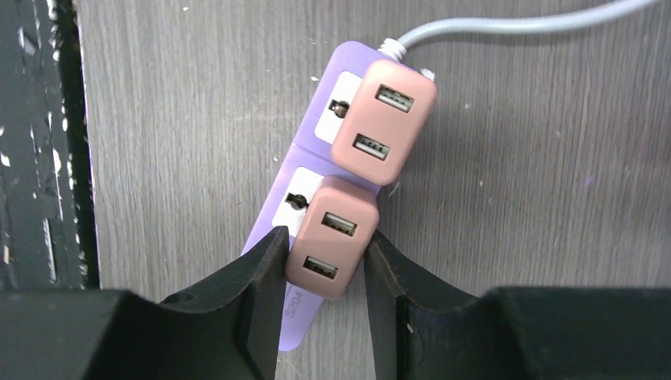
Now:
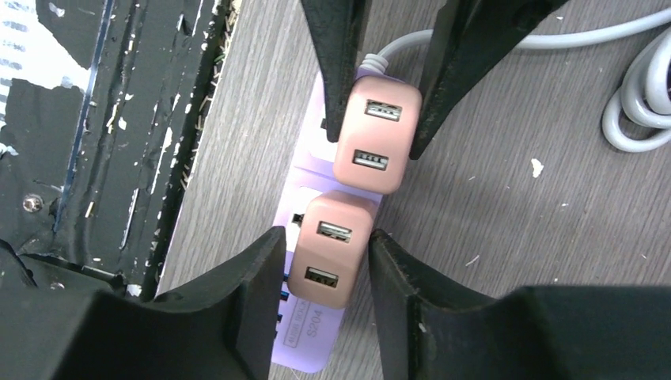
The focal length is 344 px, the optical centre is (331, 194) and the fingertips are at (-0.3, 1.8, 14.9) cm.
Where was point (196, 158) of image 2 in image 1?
[93, 173]
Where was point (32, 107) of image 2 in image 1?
out of view
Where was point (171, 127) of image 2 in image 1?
[56, 149]
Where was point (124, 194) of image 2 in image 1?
[35, 229]
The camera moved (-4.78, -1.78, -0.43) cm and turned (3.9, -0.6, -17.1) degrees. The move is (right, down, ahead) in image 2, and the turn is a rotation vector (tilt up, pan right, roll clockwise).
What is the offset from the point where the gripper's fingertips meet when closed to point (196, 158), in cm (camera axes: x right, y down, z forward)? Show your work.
Same point in image 1: (93, 173)
Lens distortion: small
Without the rotation = (93, 173) rotated by (-3.9, 0.6, 17.1) degrees = (113, 129)
Disparity in x = 113 − 196 = -83 px
Pixels from centre = 113 − 331 = -218 px
Depth = (focal length × move right − pixels from centre × move ahead) ÷ disparity = (344 × (-4.78) − (-218) × (-0.43)) ÷ (-83) = (-1644.32 − 93.74) ÷ (-83) = -1738.06 ÷ (-83) = 20.9 cm
Right of the camera = (x − centre x) × depth ÷ focal length = (196 − 331) × 20.9 ÷ 344 = -8.2 cm
Down from the camera = (y − centre y) × depth ÷ focal length = (158 − 194) × 20.9 ÷ 344 = -2.2 cm
Offset = (right, down, depth) − fingertips = (-8.2, -2.2, 20.9) − (-0.3, 1.8, 14.9) = (-7.9, -4.0, 6.0) cm
Between the fingers? no
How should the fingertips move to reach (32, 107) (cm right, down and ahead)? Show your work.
Same point in image 1: out of view, so can't triangulate
Depth ≈ 20.0 cm
Right of the camera ≈ -17.6 cm
Down from the camera ≈ -5.1 cm
Offset = (right, down, depth) − fingertips = (-17.6, -5.1, 20.0) − (-0.3, 1.8, 14.9) = (-17.3, -6.9, 5.1) cm
Between the fingers? no
